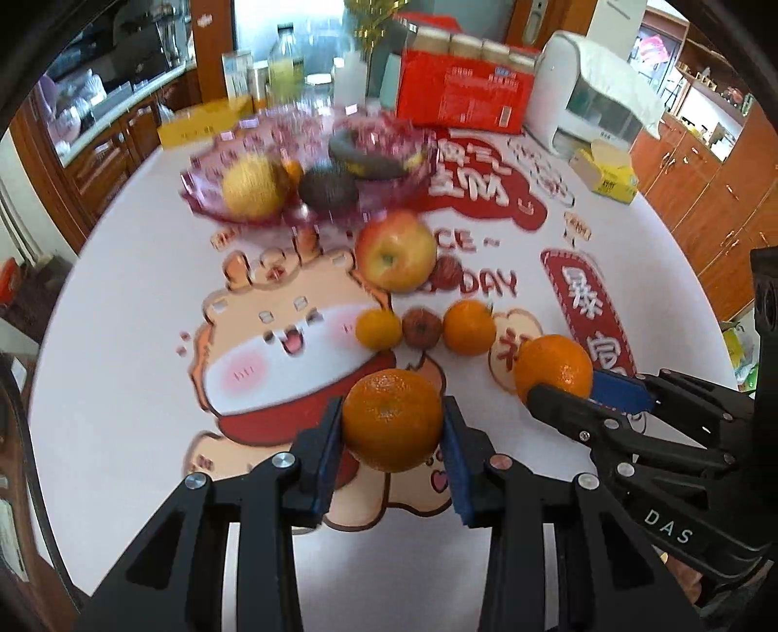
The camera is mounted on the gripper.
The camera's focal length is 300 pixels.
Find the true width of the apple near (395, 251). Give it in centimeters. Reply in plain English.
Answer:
The apple near (395, 251) measures 6 centimeters across.
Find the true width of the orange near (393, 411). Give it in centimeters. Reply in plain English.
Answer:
The orange near (393, 411) measures 4 centimeters across.
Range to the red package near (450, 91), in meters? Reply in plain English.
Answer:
From where the picture was taken, the red package near (450, 91) is about 0.39 meters away.
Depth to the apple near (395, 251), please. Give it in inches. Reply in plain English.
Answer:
Relative to the camera, the apple near (395, 251) sits at a depth of 9 inches.
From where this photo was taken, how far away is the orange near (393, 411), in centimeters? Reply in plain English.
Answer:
The camera is separated from the orange near (393, 411) by 10 centimeters.
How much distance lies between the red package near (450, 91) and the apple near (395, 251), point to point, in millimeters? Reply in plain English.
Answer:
The 3D distance between the red package near (450, 91) and the apple near (395, 251) comes to 404 millimeters.
